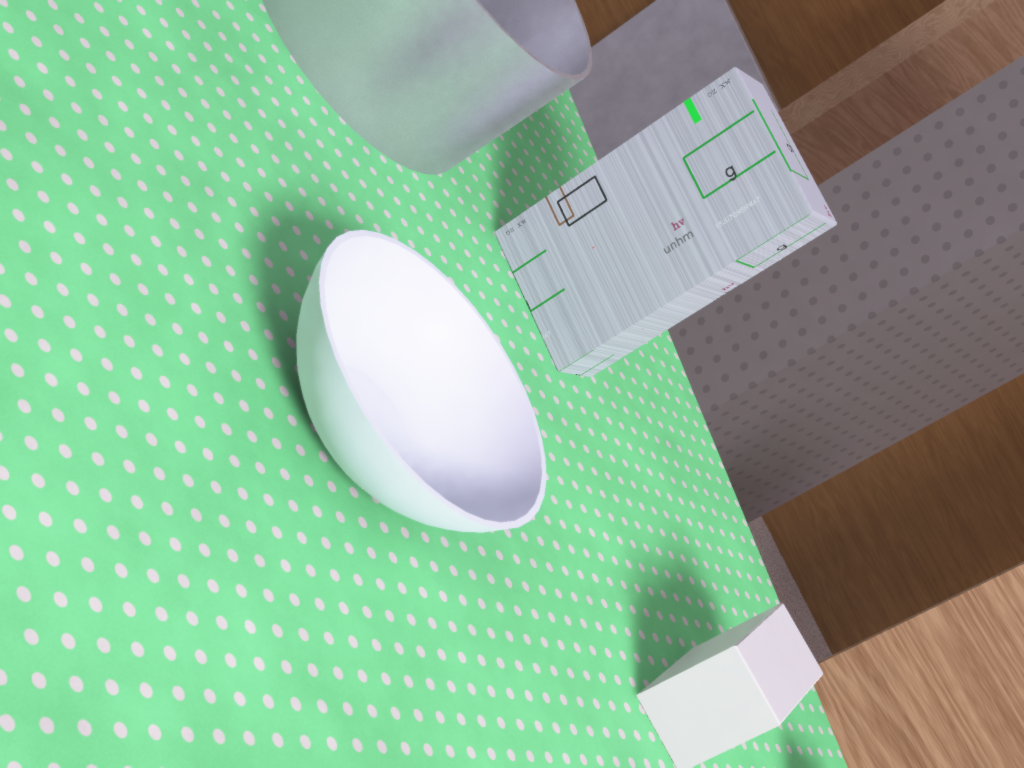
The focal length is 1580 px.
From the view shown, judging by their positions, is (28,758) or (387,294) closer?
(28,758)

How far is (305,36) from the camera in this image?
2.581 ft

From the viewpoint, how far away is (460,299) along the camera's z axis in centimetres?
70.1

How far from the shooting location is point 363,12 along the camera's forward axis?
0.773 metres

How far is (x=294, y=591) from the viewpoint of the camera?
56.8 centimetres

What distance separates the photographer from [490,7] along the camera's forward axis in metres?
0.920

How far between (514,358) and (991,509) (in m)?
2.958

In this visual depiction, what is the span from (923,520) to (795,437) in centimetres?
129.8

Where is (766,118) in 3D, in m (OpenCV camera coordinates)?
(0.131, -0.136, 0.813)

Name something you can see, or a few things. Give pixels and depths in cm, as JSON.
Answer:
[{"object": "bowl", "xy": [416, 390], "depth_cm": 69.9}]

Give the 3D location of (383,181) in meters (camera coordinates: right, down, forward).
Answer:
(-0.065, -0.103, 0.804)

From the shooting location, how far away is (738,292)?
229.0 cm

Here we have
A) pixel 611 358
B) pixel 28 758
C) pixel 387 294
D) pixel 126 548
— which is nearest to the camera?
pixel 28 758

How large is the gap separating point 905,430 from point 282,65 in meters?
1.966

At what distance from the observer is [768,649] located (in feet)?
2.441

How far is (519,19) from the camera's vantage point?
0.912 meters

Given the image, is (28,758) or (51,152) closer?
(28,758)

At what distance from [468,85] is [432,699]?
328mm
